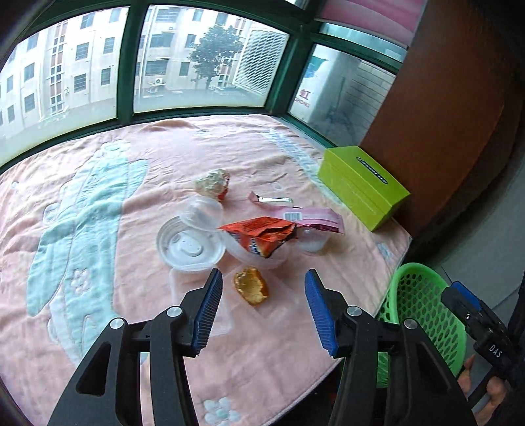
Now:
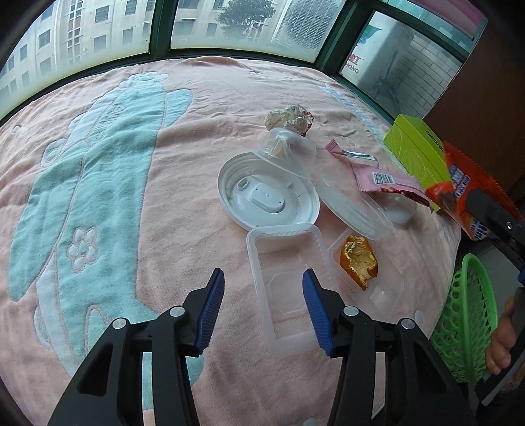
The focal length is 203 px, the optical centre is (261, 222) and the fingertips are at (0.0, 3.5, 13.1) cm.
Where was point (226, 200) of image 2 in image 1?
[162, 251]
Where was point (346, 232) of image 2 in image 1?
[241, 265]
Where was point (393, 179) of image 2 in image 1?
[302, 215]
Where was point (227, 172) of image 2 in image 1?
[164, 232]
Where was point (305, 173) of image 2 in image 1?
[214, 228]
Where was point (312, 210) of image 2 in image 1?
[220, 252]
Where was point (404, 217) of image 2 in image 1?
[317, 245]
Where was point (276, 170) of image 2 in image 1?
[194, 228]
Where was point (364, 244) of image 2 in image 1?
[255, 273]
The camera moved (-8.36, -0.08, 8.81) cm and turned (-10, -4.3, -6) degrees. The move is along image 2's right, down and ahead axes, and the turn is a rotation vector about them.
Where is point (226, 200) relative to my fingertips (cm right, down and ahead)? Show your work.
Match in image 1: (162, 251)
Lens distortion: too large to triangulate
Estimated depth ≈ 16.4 cm
Right of the camera = (x - centre x) · depth / focal length = (226 - 261) · 16.4 / 203 = -2.8 cm
Down from the camera = (y - centre y) · depth / focal length = (200 - 222) · 16.4 / 203 = -1.8 cm
Offset = (right, down, depth) - fingertips = (-2.8, -1.8, 16.4) - (0.0, 3.5, 13.1) = (-2.8, -5.3, 3.3) cm
Is that point where the fingertips would close? no
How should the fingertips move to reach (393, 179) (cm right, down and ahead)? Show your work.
Match in image 1: (302, 215)
Lens distortion: too large to triangulate
Estimated depth ≈ 22.5 cm
Right of the camera ≈ 17.7 cm
Down from the camera ≈ -5.9 cm
Offset = (right, down, depth) - fingertips = (17.7, -5.9, 22.5) - (0.0, 3.5, 13.1) = (17.7, -9.4, 9.4) cm
Is that point where the fingertips would close? no
